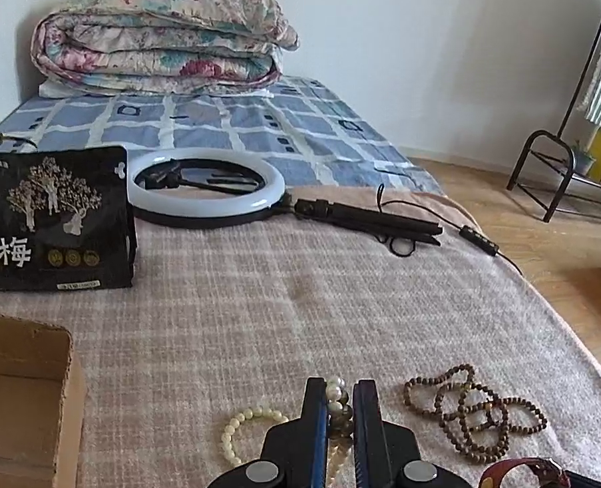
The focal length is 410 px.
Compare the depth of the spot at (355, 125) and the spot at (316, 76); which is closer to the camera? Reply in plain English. The spot at (355, 125) sits closer.
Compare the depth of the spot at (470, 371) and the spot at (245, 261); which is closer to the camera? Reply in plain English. The spot at (470, 371) sits closer.
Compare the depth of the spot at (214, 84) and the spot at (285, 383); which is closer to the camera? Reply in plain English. The spot at (285, 383) sits closer.
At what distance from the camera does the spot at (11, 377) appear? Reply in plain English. Roughly 265 mm.
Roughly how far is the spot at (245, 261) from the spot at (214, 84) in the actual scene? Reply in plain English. I get 804 mm.
